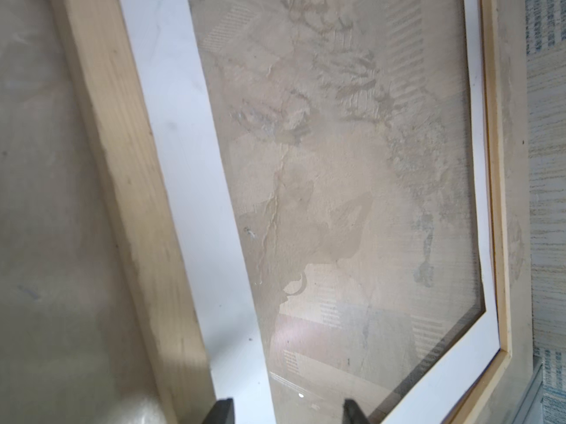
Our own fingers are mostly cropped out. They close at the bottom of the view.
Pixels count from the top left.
- the wooden strip located at (89, 18) left/right of gripper: left
- the wooden strip located at (89, 18) approach depth from fingertips: 4.2 cm
- Fingers up or down in cam image for the wooden strip located at (89, 18): up
